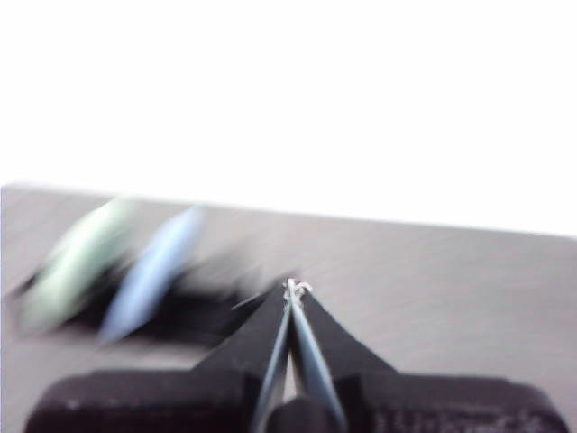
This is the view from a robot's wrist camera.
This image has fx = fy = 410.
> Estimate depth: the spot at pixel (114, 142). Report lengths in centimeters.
93.3
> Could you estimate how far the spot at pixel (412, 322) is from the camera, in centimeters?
62.8
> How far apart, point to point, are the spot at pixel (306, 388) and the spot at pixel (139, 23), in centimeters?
83.6
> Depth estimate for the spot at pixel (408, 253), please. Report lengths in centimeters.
76.1
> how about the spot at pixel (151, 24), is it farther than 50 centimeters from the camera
Yes
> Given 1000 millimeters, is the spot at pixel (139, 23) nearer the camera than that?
Yes
